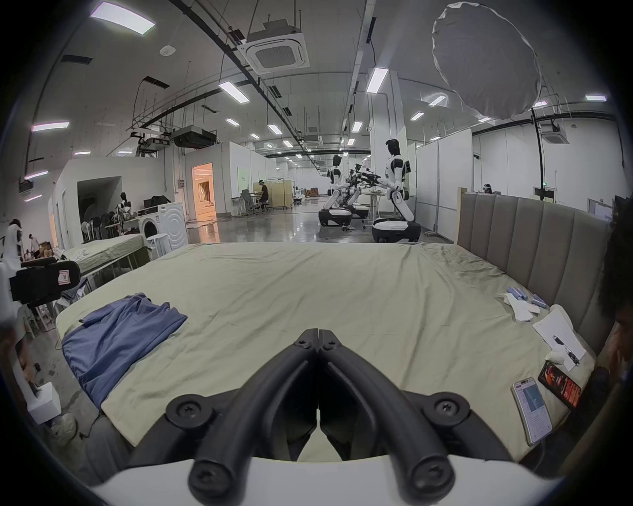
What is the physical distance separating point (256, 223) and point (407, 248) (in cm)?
525.9

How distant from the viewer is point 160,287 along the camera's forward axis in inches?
22.98

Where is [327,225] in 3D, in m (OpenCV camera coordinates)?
(0.237, -0.614, 4.068)

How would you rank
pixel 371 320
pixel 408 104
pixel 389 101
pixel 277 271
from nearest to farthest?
pixel 371 320 < pixel 277 271 < pixel 389 101 < pixel 408 104

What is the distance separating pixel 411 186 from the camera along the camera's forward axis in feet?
12.871

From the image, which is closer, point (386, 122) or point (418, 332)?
point (418, 332)

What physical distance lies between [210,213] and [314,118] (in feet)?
21.073

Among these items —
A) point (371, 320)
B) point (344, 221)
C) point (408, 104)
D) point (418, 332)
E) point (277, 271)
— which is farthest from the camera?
point (408, 104)

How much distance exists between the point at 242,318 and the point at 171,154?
334.62 inches

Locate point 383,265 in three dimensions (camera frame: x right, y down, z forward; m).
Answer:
(0.285, 0.050, 0.763)

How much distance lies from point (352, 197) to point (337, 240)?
2.492m

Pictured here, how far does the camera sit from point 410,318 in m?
0.417

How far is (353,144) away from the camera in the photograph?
7.681 metres

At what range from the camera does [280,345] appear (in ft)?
1.180

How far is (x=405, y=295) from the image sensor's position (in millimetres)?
521

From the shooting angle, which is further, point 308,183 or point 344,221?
point 308,183

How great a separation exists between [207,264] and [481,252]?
142.9 cm

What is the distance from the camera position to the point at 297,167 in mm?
7652

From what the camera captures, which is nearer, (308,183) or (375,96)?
(375,96)

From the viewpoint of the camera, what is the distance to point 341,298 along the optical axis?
21.12 inches

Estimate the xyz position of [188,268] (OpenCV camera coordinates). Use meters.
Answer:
(-0.627, 0.076, 0.781)

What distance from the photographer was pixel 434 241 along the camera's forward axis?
9.196 feet

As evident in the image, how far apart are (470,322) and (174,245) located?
10.666 feet
